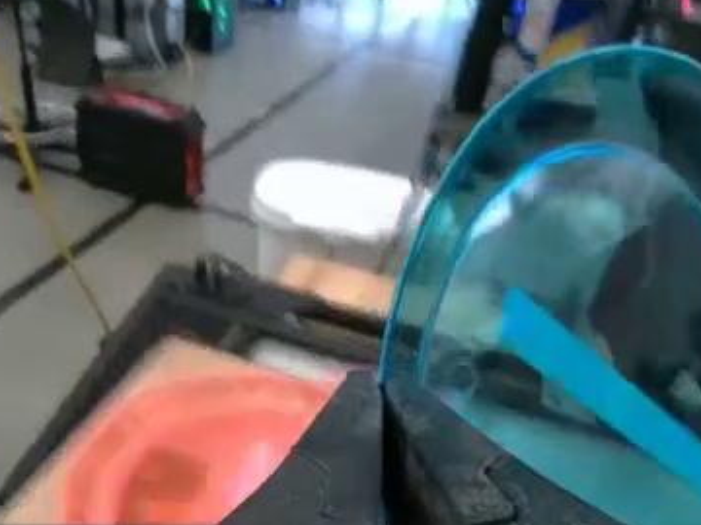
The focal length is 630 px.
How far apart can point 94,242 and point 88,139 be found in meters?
0.522

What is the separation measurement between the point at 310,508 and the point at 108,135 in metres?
2.668

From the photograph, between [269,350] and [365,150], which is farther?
[365,150]

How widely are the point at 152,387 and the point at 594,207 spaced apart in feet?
0.830

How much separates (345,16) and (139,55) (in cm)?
202.8

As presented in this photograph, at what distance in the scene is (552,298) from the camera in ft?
0.467

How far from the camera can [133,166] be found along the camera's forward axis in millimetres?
2530

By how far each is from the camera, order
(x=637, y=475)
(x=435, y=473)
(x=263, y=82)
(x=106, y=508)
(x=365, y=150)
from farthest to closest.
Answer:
(x=263, y=82) > (x=365, y=150) > (x=106, y=508) > (x=637, y=475) > (x=435, y=473)

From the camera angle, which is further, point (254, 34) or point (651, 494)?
point (254, 34)

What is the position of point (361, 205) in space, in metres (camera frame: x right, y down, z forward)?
(0.021, -0.121, 1.363)

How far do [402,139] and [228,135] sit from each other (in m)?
0.908

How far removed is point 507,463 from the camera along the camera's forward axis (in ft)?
0.233

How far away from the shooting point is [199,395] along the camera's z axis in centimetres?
32.2

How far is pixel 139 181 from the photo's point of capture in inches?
100.47

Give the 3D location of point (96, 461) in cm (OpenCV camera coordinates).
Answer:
(-11.6, 9.1, 27.7)

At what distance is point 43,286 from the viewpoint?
198.8 centimetres

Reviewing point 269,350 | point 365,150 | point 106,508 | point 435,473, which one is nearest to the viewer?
point 435,473

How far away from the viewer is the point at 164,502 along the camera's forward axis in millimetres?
270

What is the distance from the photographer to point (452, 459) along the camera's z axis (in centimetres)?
7.2

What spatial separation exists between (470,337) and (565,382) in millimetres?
28

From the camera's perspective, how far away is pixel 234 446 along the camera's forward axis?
30.2cm

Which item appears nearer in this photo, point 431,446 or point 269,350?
point 431,446

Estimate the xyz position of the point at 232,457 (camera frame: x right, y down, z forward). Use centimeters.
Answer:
(-5.7, 9.4, 29.6)
